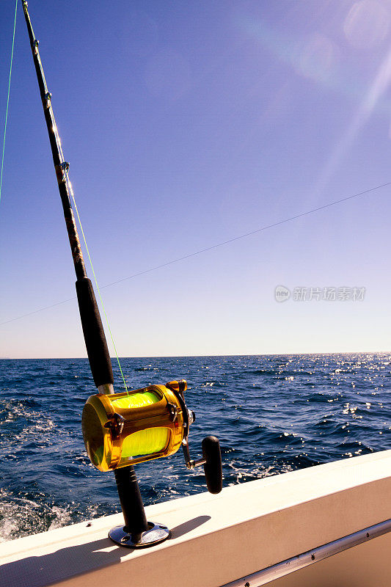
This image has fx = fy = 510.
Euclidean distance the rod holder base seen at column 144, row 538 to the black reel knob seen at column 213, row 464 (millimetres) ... 152
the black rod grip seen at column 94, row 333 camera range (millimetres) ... 971
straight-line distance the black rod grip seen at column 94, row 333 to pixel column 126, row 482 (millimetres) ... 281
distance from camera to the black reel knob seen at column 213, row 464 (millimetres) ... 820
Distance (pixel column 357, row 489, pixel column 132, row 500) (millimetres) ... 422
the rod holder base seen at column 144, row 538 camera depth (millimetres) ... 777
